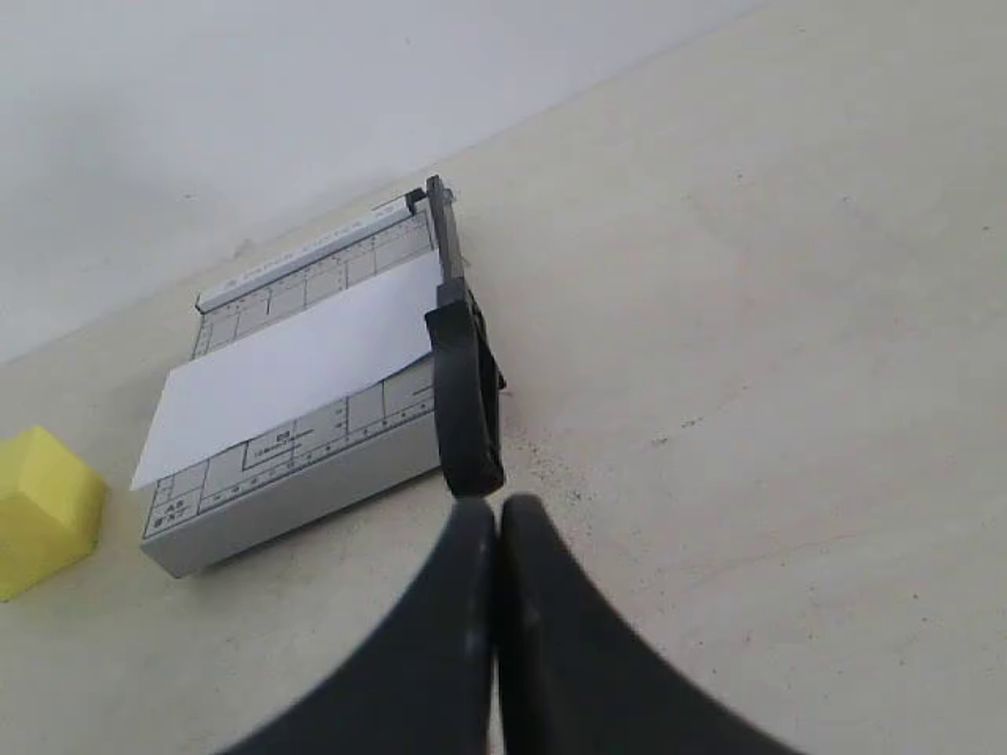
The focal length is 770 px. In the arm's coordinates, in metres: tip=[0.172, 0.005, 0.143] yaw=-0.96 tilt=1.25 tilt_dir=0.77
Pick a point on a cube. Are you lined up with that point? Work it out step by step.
Cube: pixel (51, 494)
Where the gripper would land if it went straight down: below the picture
Error right in the picture ≈ -0.330 m
Error up in the picture ≈ 0.208 m
Picture right, in the arm's axes = (cos(yaw), sin(yaw)) = (cos(-0.96), sin(-0.96)) = (0.574, -0.819)
Picture up, in the arm's axes = (-sin(yaw), cos(yaw)) = (0.819, 0.574)
Move = error right * picture right + error up * picture up = -0.330 * (0.574, -0.819) + 0.208 * (0.819, 0.574) = (-0.019, 0.390) m
Target = tip + move = (0.172, 0.005) + (-0.019, 0.390) = (0.153, 0.395) m
Distance to move = sqrt((-0.019)^2 + 0.390^2) = 0.390 m
Lined up (within 0.02 m)? 0.390 >= 0.02, so no
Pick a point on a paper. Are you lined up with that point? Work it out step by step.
Paper: pixel (357, 337)
Where the gripper would land if it went straight down: below the picture
Error right in the picture ≈ -0.143 m
Error up in the picture ≈ 0.258 m
Picture right, in the arm's axes = (cos(yaw), sin(yaw)) = (cos(-0.96), sin(-0.96)) = (0.574, -0.819)
Picture up, in the arm's axes = (-sin(yaw), cos(yaw)) = (0.819, 0.574)
Move = error right * picture right + error up * picture up = -0.143 * (0.574, -0.819) + 0.258 * (0.819, 0.574) = (0.129, 0.265) m
Target = tip + move = (0.172, 0.005) + (0.129, 0.265) = (0.301, 0.270) m
Distance to move = sqrt(0.129^2 + 0.265^2) = 0.295 m
Lined up (within 0.02 m)? 0.295 >= 0.02, so no
